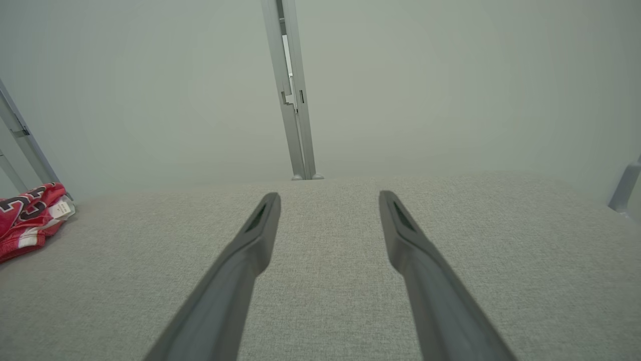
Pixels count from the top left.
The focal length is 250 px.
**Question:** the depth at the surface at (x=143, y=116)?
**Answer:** ~31 inches

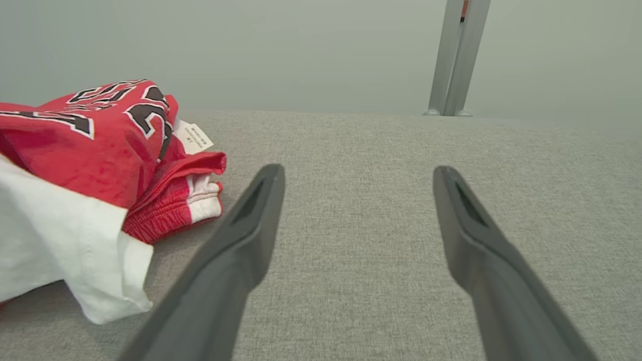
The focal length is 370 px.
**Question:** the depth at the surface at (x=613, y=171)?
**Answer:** ~13 inches

